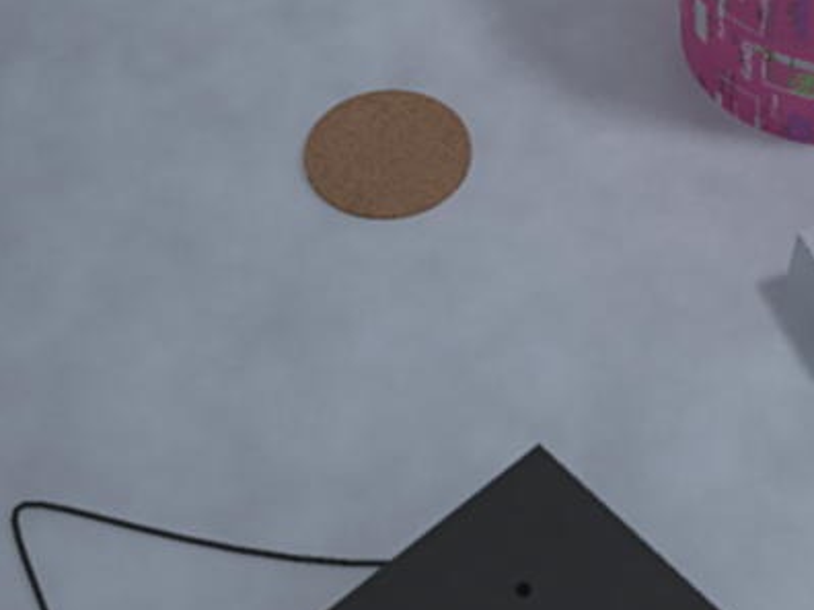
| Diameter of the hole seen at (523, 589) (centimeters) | 0.7 |
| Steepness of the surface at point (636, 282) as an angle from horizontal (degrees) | 0 |
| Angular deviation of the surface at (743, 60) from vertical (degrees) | 6 |
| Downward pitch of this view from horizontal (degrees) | 53 |
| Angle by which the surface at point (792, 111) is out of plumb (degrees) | 6 |
